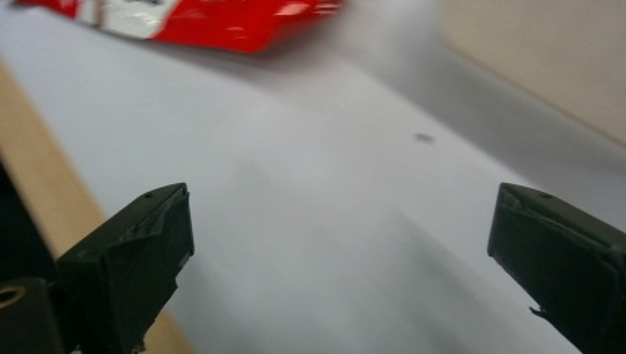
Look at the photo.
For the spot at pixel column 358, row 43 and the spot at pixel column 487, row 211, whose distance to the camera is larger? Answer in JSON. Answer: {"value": "spot at pixel column 358, row 43"}
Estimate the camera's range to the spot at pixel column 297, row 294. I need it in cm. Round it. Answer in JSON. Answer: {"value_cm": 13}
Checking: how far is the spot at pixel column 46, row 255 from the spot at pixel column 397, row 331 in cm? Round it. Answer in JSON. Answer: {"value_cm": 15}
